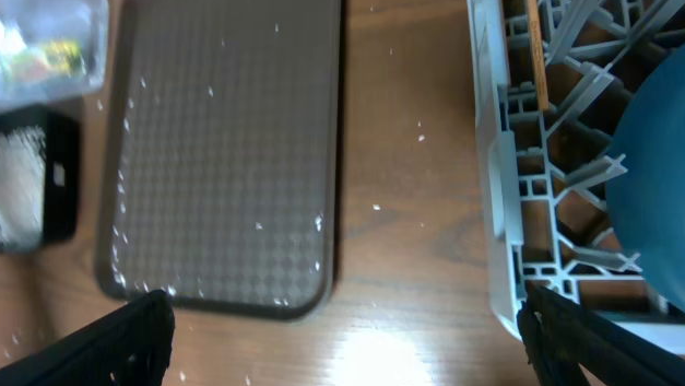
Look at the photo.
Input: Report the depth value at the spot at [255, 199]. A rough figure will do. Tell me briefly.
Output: About 14 in from the camera.
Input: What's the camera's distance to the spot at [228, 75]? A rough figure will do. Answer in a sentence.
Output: I'd estimate 15 in.
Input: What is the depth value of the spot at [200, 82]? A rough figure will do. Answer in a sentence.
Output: The depth is 16 in.
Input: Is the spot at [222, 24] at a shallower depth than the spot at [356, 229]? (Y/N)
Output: N
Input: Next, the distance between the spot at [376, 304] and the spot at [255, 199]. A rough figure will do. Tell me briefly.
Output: Just about 6 in.
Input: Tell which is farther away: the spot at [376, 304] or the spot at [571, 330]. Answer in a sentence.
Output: The spot at [376, 304] is further.
